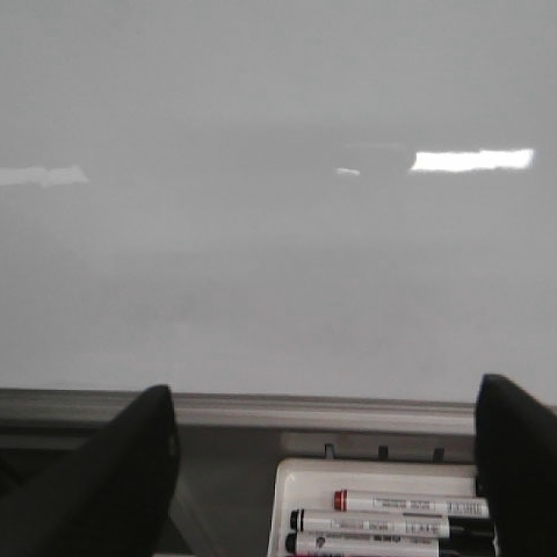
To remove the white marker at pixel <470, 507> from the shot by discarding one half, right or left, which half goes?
Right
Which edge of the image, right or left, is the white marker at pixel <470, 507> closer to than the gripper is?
Right
